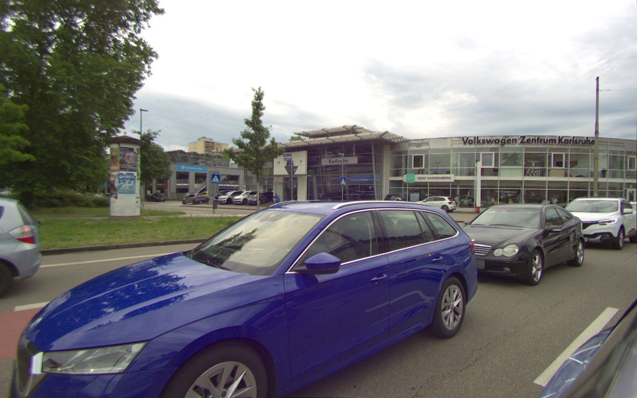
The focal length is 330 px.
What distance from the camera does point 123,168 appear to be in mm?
16695

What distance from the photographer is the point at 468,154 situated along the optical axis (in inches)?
1410

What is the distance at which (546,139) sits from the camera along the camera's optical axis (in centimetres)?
3145

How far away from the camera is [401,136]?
33.5 m

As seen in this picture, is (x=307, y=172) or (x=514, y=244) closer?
(x=514, y=244)

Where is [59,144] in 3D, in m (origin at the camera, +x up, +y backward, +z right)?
(3.88, -25.99, -20.14)

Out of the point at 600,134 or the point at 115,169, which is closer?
the point at 115,169

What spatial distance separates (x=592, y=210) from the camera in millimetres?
10600

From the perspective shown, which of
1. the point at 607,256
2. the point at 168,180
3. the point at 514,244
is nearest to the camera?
the point at 514,244

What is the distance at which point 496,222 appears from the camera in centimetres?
806

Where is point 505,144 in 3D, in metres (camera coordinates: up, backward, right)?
(4.76, -31.85, 18.46)

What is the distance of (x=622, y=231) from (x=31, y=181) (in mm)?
29417

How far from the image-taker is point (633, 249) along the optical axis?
971 centimetres

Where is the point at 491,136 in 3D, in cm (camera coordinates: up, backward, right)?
(551, -3217, 1735)

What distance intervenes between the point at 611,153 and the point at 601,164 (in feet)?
9.78

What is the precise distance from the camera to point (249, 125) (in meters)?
17.0

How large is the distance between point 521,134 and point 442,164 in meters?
9.10

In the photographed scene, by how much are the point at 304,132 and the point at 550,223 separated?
43534 millimetres

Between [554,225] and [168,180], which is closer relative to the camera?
[554,225]

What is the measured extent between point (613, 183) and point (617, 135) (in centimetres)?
500

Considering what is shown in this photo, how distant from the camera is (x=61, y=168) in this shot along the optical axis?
869 inches

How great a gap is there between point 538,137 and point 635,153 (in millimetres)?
13024

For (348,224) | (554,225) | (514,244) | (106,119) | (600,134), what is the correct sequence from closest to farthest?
(348,224), (514,244), (554,225), (106,119), (600,134)
